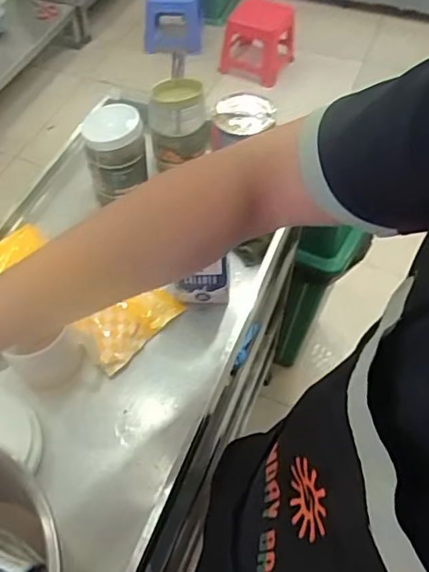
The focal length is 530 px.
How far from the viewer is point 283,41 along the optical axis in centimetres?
253.2

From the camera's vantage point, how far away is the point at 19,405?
2.031 ft

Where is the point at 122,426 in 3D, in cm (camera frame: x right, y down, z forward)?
(-11.2, 17.0, 63.5)

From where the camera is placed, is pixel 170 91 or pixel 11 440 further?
pixel 170 91

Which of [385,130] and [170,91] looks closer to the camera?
[385,130]

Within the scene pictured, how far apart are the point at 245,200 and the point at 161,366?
1.154 feet

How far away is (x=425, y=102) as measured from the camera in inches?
12.04

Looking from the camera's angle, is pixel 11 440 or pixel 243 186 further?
pixel 11 440

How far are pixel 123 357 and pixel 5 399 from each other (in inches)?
5.95

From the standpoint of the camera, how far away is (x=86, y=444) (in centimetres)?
62.8

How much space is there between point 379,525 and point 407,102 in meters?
0.230

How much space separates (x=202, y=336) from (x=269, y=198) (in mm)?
357

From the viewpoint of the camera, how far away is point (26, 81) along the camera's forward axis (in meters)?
2.412

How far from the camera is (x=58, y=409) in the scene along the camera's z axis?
641mm

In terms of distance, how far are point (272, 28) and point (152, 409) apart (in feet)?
7.753

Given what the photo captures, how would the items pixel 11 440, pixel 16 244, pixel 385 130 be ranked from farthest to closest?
1. pixel 16 244
2. pixel 11 440
3. pixel 385 130

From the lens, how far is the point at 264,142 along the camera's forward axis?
0.393 meters

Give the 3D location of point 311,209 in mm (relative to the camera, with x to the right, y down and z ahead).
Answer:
(71, -57, 394)

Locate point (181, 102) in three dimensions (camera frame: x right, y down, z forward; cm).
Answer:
(-5.1, -27.5, 77.7)

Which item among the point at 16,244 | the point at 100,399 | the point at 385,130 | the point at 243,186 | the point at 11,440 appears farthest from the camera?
the point at 16,244

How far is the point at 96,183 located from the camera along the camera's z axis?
0.802m

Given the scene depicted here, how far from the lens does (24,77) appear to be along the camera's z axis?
2447 millimetres

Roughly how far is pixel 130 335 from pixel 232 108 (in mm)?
393
